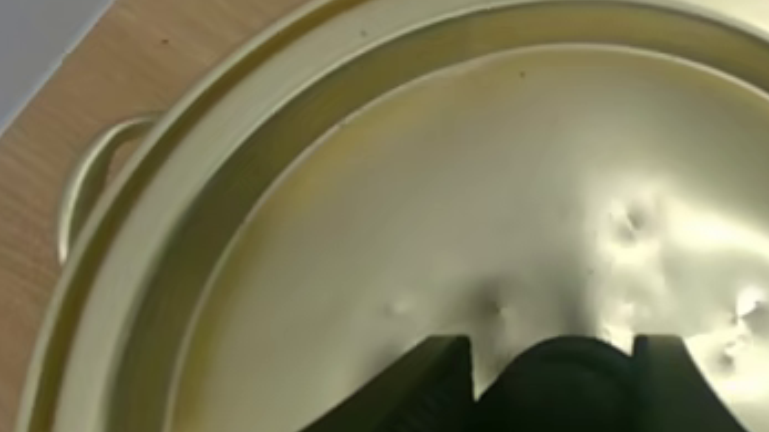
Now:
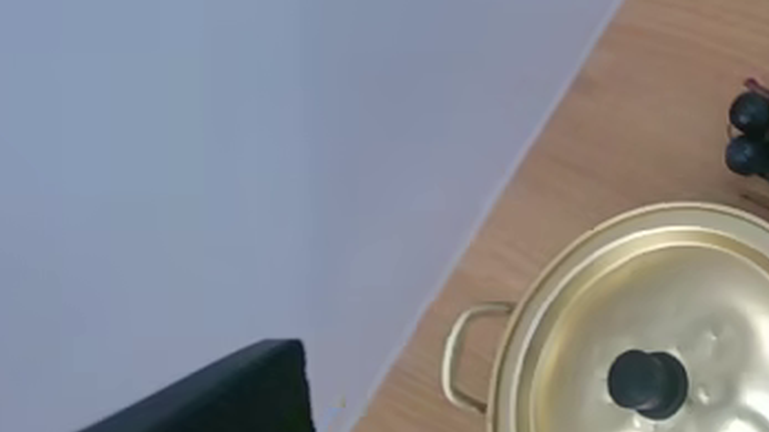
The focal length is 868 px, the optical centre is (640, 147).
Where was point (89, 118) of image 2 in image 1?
out of view
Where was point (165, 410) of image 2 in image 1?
on the gripper
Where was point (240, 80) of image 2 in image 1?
out of view
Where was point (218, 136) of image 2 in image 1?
out of view
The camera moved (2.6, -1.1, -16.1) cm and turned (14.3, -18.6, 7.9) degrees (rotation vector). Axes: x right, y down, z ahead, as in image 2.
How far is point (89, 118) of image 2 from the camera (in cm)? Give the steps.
In image 1: out of view, so can't triangulate
Depth ≈ 33.4 cm
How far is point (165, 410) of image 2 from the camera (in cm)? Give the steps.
In image 1: it moves with the camera, so can't triangulate
Depth ≈ 8.4 cm
